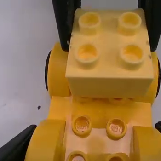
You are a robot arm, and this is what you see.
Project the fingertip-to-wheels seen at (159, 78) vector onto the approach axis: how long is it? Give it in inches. 0.5 inches
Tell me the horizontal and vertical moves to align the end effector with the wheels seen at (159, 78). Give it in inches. Right by 1.3 inches, up by 1.0 inches
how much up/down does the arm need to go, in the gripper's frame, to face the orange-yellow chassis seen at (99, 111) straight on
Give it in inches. Up by 0.6 inches
